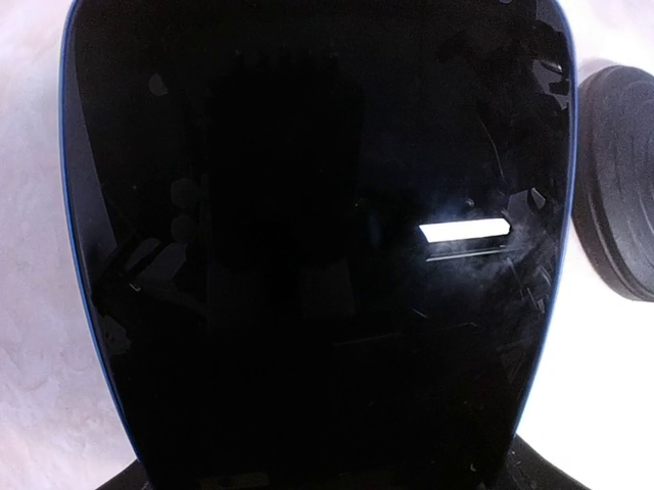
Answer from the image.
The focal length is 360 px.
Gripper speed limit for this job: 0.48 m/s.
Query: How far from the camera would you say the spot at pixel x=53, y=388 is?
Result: 10.5 cm.
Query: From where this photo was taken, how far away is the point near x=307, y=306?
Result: 5.4 cm.
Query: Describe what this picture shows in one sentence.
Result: A glossy black panel with curved sides and a thin blue edge fills most of the view, with a pale surface behind it and part of a round, dark object at the right.
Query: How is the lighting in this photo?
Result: The pale background is very bright, washing out to white at the lower right, while the middle of the photo is very dark.
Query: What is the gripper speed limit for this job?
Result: The gripper speed limit is 0.48 m/s.
